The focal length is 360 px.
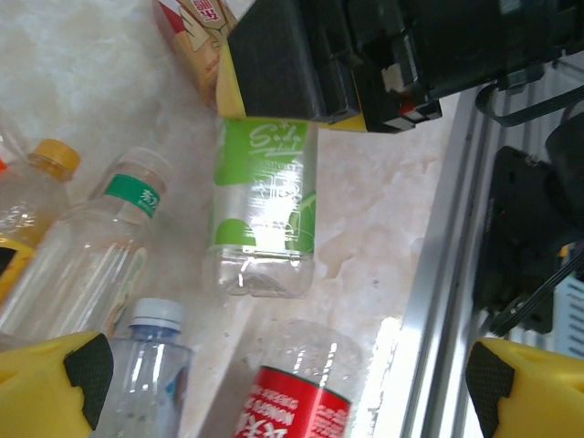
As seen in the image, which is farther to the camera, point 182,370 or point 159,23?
point 159,23

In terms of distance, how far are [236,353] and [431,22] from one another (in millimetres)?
235

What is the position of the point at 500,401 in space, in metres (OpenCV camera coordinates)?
(0.049, 0.041, 0.081)

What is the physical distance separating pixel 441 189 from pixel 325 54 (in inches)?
10.65

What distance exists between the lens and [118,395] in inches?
7.94

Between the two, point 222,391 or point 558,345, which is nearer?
point 222,391

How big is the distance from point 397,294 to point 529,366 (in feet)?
0.79

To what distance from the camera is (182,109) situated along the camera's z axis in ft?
1.16

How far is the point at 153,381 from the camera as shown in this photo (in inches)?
8.29

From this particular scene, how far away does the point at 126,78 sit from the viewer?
0.36 metres

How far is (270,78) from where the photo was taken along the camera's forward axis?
0.485ft

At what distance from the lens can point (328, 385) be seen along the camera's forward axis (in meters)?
0.21

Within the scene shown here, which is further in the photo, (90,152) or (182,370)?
(90,152)

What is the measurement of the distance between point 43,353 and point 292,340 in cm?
16.9

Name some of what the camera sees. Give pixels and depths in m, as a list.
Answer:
- red-labelled bottle (297, 411): 0.198 m

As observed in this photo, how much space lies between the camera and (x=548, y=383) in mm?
67

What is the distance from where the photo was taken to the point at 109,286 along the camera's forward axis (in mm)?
231

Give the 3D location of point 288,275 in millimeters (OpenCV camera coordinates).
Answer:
(2, 28, 190)
